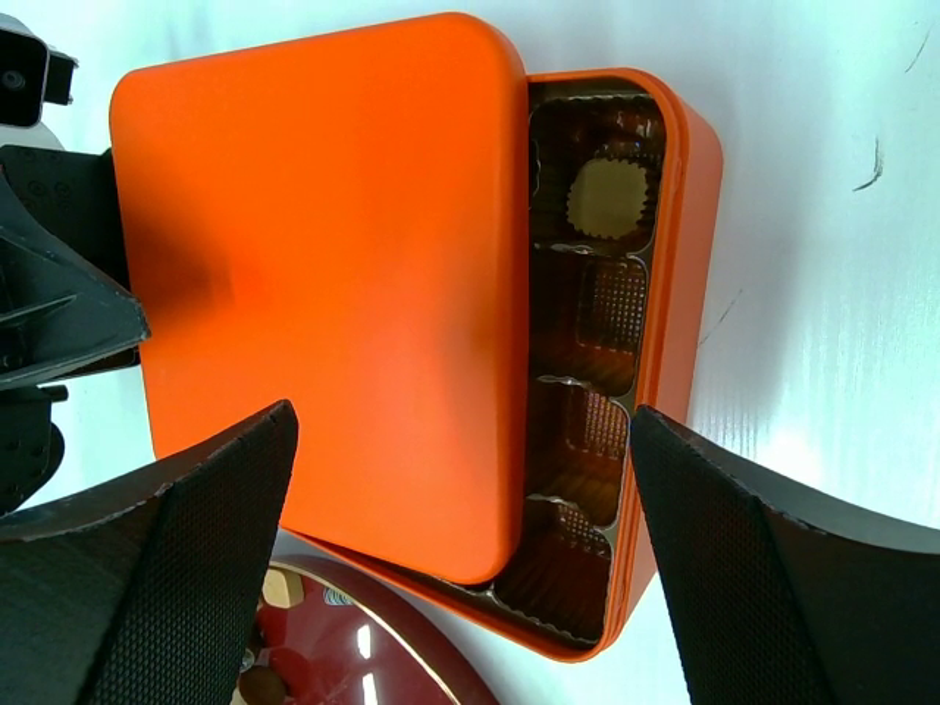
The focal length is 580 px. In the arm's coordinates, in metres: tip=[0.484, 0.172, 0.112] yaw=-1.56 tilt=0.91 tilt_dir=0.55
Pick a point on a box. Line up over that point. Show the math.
Box: pixel (461, 441)
Spot straight below the gripper: (515, 402)
Gap right in the image ≈ -0.018 m
Gap up in the image ≈ -0.015 m
Image right, in the arm's axes = (cos(yaw), sin(yaw)) = (cos(-1.56), sin(-1.56)) = (0.011, -1.000)
Image up, in the arm's axes = (-sin(yaw), cos(yaw)) = (1.000, 0.011)
Move = gap right * image right + gap up * image up = -0.018 * (0.011, -1.000) + (-0.015) * (1.000, 0.011) = (-0.015, 0.018) m
Target = tip + move = (0.484, 0.172) + (-0.015, 0.018) = (0.469, 0.190) m
Distance to move = sqrt((-0.015)^2 + 0.018^2) = 0.023 m
Lined up before the move (within 0.02 m)? 0.023 >= 0.02, so no
